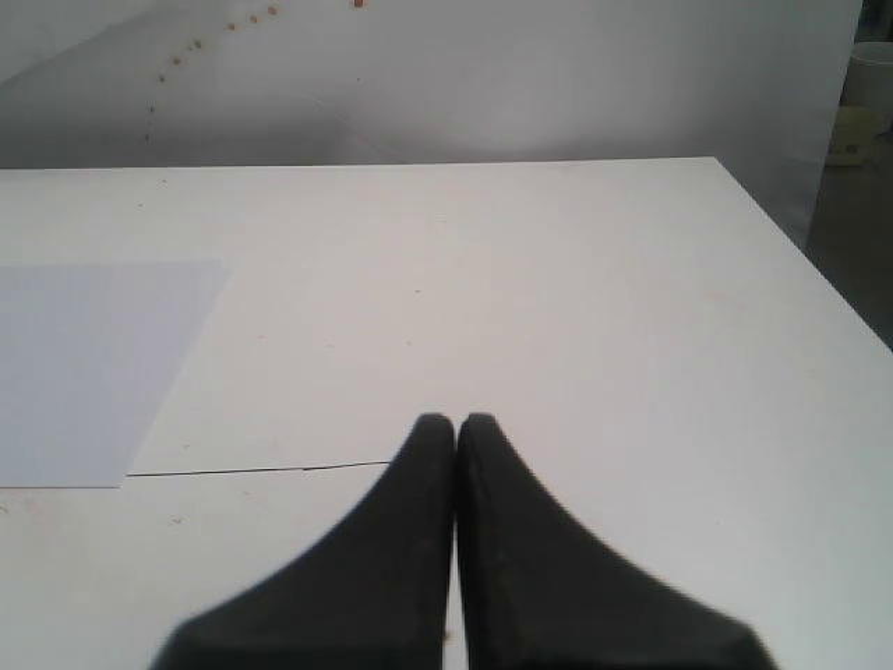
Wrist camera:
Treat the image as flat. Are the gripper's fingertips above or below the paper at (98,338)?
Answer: Below.
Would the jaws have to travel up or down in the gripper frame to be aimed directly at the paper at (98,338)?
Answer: Down.
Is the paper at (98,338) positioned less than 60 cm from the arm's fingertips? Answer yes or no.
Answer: Yes.
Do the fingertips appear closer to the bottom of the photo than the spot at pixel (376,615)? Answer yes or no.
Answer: No.
